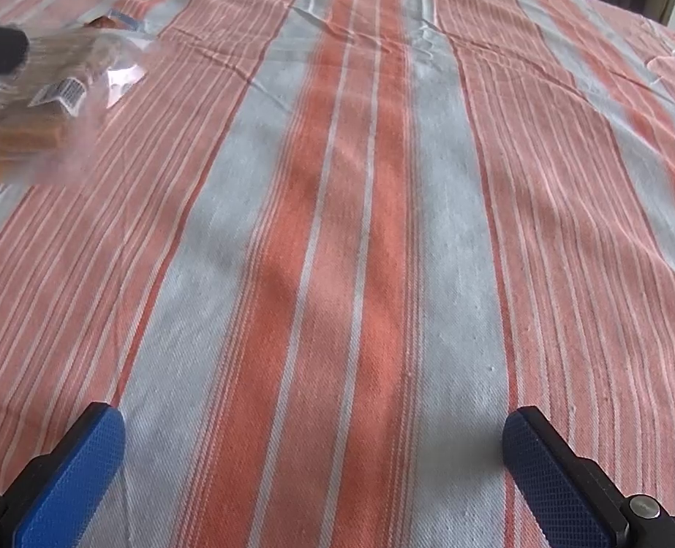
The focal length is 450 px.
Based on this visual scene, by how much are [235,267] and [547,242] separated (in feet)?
0.363

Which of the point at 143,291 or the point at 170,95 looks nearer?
the point at 143,291

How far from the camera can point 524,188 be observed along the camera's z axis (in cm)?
17.0

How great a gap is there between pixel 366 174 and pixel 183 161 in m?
0.073

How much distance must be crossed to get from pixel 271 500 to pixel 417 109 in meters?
0.174

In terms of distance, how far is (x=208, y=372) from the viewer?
0.118m

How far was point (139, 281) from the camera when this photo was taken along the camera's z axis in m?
0.135

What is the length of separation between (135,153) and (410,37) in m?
0.180

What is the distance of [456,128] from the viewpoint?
0.192 metres

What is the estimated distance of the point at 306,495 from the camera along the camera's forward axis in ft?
0.328

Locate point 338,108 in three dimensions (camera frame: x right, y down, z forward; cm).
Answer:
(0.1, -7.5, 19.6)

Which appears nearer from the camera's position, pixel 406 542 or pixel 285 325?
pixel 406 542

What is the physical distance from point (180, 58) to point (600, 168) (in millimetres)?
231

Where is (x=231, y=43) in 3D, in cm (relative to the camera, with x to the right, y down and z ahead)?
(-6.2, -13.8, 24.0)

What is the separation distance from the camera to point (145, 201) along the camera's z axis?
15.7 centimetres

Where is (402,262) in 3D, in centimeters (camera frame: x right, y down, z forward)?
(2.1, -0.4, 14.4)

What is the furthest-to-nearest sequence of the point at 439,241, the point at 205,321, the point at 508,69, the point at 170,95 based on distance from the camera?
1. the point at 508,69
2. the point at 170,95
3. the point at 439,241
4. the point at 205,321

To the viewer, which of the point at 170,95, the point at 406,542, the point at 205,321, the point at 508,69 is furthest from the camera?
the point at 508,69

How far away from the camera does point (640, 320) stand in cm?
13.4

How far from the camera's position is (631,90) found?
244 millimetres

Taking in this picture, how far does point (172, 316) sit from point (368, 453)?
0.069 m

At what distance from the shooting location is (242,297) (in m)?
0.134

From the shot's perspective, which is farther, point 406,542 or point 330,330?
point 330,330
